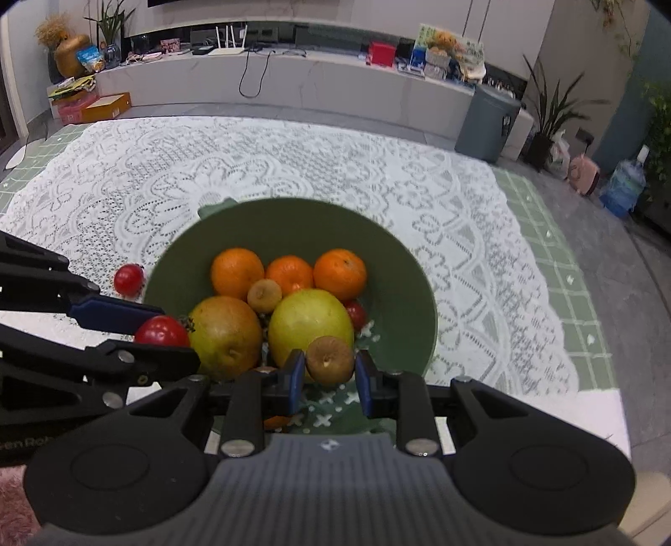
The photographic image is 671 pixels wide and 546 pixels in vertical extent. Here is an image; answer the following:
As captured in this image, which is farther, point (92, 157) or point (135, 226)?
point (92, 157)

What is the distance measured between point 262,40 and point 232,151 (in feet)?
5.291

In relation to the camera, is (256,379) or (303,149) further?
(303,149)

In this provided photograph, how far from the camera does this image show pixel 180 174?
1.329 ft

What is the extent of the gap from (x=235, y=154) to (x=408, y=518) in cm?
50.0

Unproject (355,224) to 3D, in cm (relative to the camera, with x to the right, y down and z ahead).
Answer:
(2.1, -4.9, 25.9)

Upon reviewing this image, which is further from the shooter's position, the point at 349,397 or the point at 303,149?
the point at 303,149

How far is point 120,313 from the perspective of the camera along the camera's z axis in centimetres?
13.2

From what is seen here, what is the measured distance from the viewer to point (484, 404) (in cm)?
7.8

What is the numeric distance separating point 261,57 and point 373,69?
600 millimetres

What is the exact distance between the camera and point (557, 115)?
4.322 feet

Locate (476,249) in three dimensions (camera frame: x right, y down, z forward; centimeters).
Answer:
(18.8, -4.3, 37.6)

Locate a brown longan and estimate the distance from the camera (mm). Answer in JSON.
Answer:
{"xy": [329, 359], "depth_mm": 147}

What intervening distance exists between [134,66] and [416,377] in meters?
2.252

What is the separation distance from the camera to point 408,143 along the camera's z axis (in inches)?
21.46

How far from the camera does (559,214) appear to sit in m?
1.316

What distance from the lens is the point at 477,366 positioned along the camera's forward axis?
0.894 ft

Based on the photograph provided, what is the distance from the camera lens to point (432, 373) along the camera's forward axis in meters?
0.264
